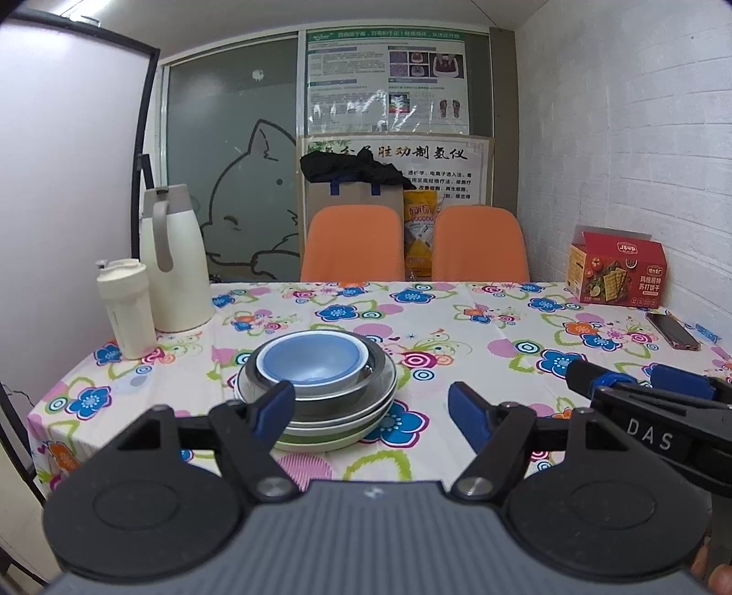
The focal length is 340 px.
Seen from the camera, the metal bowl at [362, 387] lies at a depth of 11.7 in.
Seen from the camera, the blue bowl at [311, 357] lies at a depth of 14.7 in.
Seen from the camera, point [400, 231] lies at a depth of 45.5 in.
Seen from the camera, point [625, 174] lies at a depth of 27.8 in.
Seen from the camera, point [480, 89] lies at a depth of 53.4 in.
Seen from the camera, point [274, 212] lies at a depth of 65.3 in.
